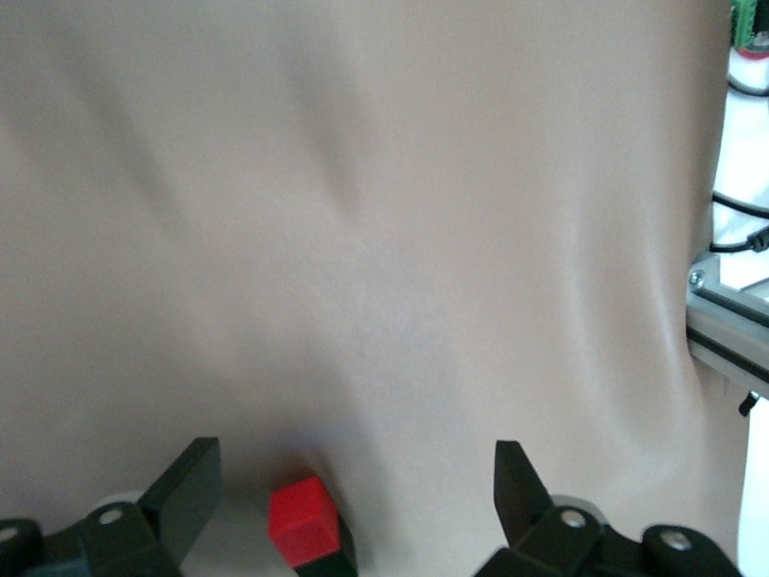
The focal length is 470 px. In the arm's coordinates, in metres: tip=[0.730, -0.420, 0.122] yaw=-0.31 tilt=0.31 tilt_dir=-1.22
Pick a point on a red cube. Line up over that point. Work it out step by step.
Red cube: pixel (303, 522)
Where the gripper would land: (329, 329)
Gap right in the image: about -0.026 m
Gap up in the image: about -0.114 m
Image right, in the arm's axes = (cos(yaw), sin(yaw)) = (cos(-0.31), sin(-0.31)) = (0.952, -0.305)
Image up, in the arm's axes = (-sin(yaw), cos(yaw)) = (0.305, 0.952)
Move = gap right * image right + gap up * image up = -0.026 * (0.952, -0.305) + (-0.114) * (0.305, 0.952) = (-0.060, -0.101) m
Goal = tip + move = (0.730, -0.420) + (-0.060, -0.101) = (0.670, -0.521) m
Length of the move = sqrt((-0.060)^2 + (-0.101)^2) = 0.117 m
Already lined up (within 0.02 m)? 0.117 >= 0.02, so no
